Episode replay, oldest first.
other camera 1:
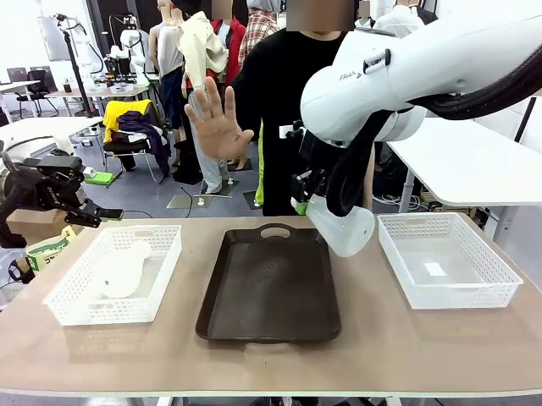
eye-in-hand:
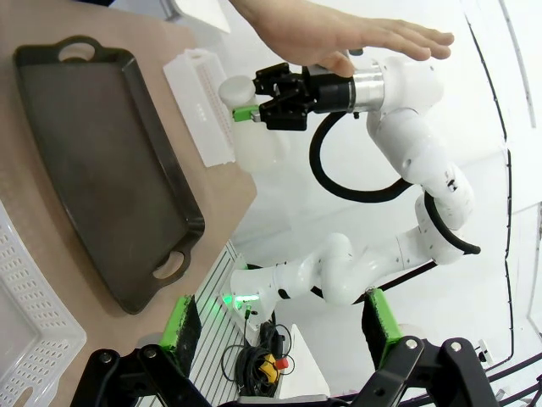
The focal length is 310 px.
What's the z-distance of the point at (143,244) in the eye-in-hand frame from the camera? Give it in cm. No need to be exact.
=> about 45 cm
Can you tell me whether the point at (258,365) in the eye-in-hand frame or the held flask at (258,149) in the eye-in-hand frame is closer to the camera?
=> the held flask at (258,149) in the eye-in-hand frame
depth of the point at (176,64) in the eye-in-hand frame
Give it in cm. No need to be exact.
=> about 62 cm
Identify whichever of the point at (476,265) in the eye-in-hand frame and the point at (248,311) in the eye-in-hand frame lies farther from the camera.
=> the point at (476,265) in the eye-in-hand frame
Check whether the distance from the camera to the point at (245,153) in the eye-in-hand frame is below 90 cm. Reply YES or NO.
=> YES
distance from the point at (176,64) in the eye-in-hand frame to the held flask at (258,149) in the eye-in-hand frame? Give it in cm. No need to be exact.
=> about 33 cm
